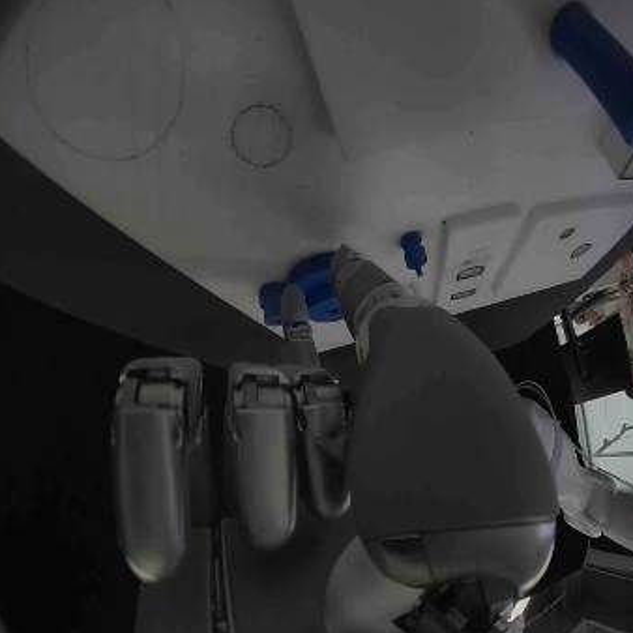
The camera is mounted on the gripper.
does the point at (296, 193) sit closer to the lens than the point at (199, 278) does Yep
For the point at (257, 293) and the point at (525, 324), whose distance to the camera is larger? I think the point at (525, 324).
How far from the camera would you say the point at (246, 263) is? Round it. 15cm from the camera.
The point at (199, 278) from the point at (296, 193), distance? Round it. I'd say 8cm.
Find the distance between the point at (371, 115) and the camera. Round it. 7cm.
